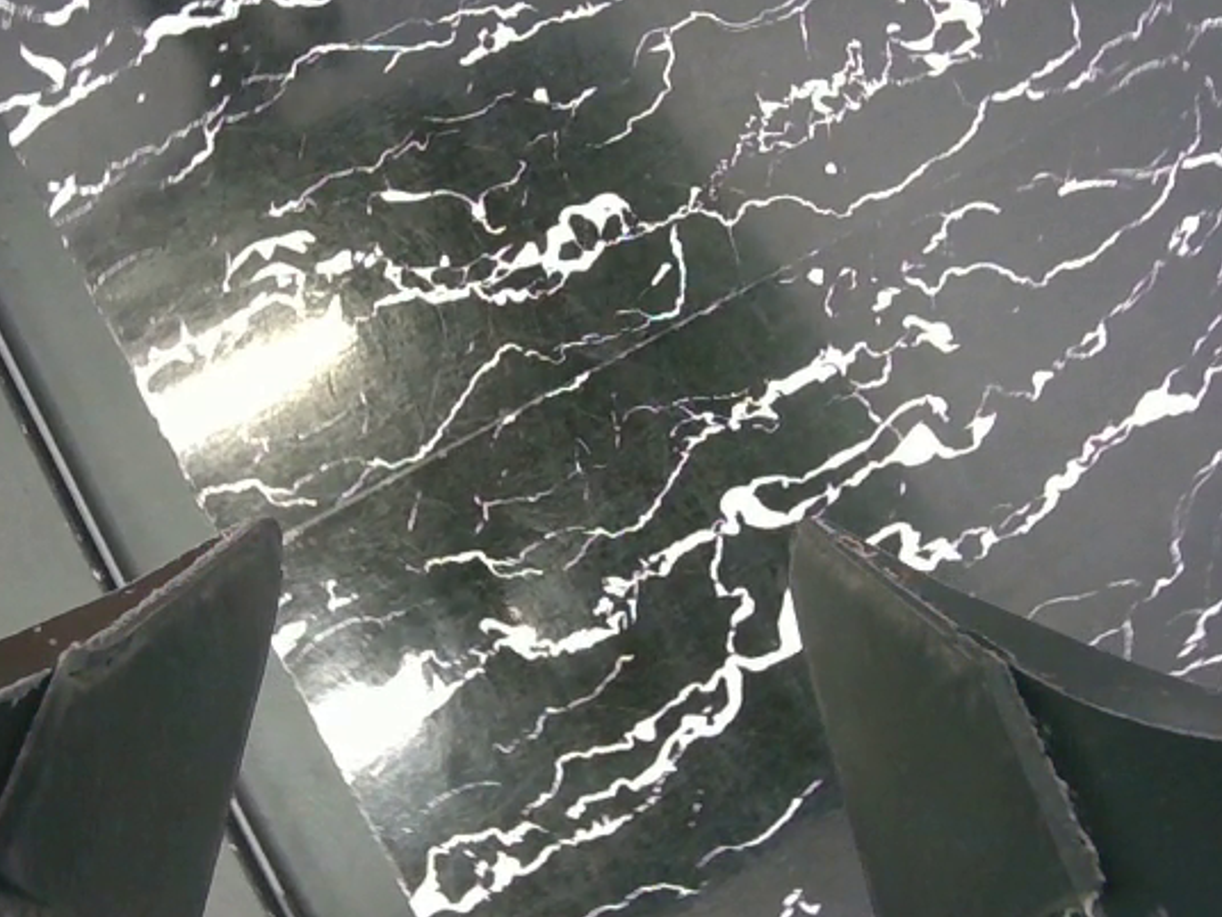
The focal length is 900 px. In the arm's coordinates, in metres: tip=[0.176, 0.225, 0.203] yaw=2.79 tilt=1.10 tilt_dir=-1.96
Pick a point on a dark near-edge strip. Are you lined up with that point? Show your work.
Dark near-edge strip: at (51, 325)
Spot straight below the gripper: (500, 591)
Gap right in the image ~ -0.173 m
Gap up in the image ~ 0.100 m
Image right, in the arm's axes = (cos(yaw), sin(yaw)) = (cos(2.79), sin(2.79)) = (-0.939, 0.344)
Image up, in the arm's axes = (-sin(yaw), cos(yaw)) = (-0.344, -0.939)
Move = gap right * image right + gap up * image up = -0.173 * (-0.939, 0.344) + 0.100 * (-0.344, -0.939) = (0.128, -0.153) m
Target = tip + move = (0.176, 0.225) + (0.128, -0.153) = (0.304, 0.072) m
Distance to move = sqrt(0.128**2 + (-0.153)**2) = 0.199 m
Lined up (within 0.02 m)? 0.199 >= 0.02, so no
